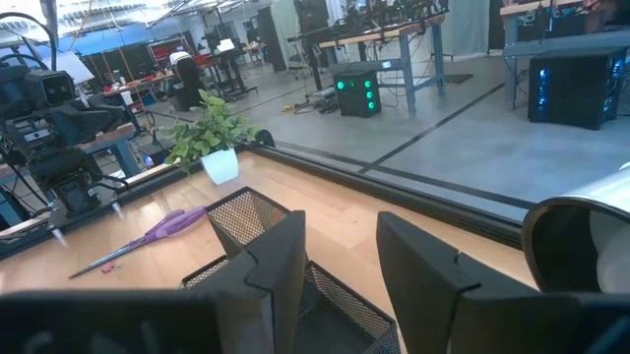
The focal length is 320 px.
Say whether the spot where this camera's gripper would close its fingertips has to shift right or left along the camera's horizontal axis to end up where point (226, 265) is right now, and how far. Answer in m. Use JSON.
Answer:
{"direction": "left", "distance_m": 0.029}

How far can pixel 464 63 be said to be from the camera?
4.469 metres

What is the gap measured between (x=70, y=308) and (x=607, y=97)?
9.655 feet

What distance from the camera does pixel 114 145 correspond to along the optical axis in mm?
1834

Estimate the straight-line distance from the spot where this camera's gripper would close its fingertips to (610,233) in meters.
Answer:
0.152

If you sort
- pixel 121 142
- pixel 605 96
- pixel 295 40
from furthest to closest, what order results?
pixel 295 40
pixel 605 96
pixel 121 142

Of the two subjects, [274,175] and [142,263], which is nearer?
[142,263]

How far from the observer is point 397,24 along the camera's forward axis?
10.618 feet

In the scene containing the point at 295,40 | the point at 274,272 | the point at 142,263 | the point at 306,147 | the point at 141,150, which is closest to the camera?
the point at 274,272

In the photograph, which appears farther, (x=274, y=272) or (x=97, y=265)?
(x=97, y=265)

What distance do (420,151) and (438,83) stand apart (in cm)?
153.9

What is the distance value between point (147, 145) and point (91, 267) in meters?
2.792

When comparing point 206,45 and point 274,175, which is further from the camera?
point 206,45

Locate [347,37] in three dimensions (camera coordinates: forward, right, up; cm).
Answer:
(341.4, 35.9, 150.0)

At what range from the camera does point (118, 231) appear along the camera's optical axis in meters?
0.565

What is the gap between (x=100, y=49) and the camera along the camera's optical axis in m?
3.858

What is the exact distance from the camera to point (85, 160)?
24.33 inches

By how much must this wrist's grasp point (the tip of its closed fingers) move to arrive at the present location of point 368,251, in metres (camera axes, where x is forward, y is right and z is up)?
(0.252, 0.051, -0.065)

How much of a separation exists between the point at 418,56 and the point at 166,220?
3.747 m

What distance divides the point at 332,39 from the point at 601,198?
3929mm

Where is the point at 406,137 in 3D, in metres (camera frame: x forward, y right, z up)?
(2.885, 0.828, 0.365)

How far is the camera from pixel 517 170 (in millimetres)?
1980

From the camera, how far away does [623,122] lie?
2.167 m

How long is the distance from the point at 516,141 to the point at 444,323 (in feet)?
8.853

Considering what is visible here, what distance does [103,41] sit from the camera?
385.0cm

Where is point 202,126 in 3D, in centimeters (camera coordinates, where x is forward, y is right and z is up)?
(59.3, -20.9, 9.5)

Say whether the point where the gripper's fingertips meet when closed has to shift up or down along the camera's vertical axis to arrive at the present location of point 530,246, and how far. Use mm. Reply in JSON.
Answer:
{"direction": "down", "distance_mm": 23}
